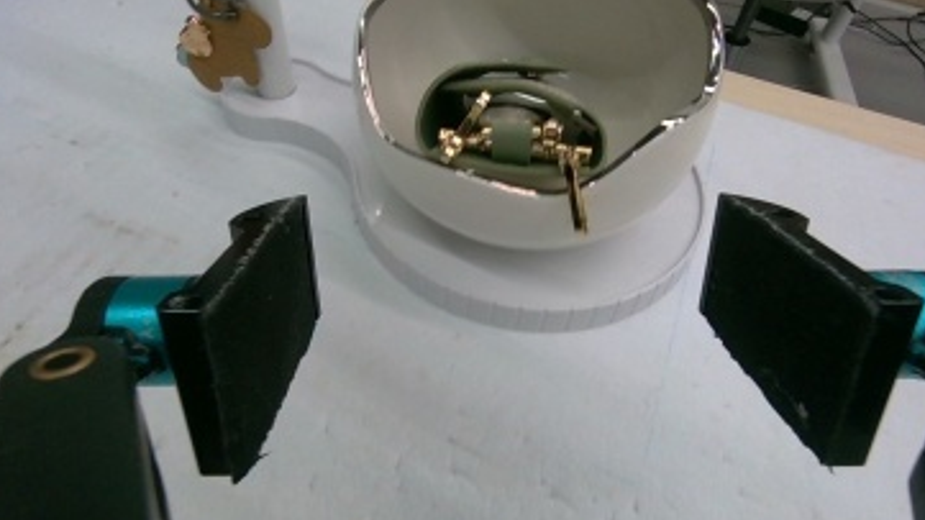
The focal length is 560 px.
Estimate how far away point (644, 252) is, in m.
0.242
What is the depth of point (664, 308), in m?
0.237
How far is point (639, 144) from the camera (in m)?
0.168
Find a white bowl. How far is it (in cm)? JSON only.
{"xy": [526, 195], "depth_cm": 17.5}
